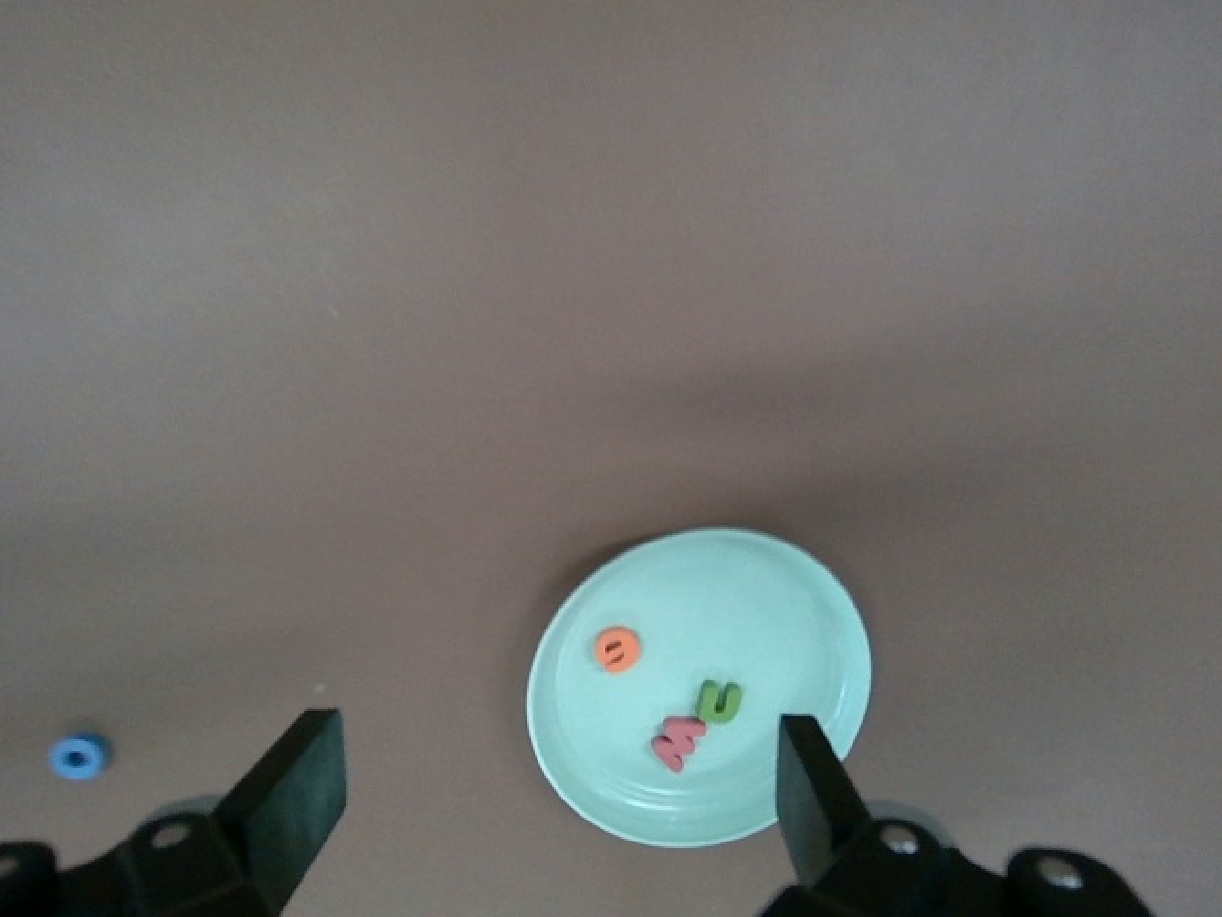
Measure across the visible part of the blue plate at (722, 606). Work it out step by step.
True size ≈ 19.9 cm
Edges: (571, 807), (820, 564)
Size in the image = √((820 − 571)² + (807 − 564)²) = 348 px
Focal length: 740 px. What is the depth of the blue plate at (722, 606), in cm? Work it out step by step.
Depth = focal length × true size / size in the image = 740 × 19.9 / 348 = 42.3 cm
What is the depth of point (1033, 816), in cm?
49.5
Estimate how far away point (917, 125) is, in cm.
38.8
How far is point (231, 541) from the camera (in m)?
0.390
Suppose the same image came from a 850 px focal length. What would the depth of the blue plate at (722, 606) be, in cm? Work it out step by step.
Depth = focal length × true size / size in the image = 850 × 19.9 / 348 = 48.6 cm
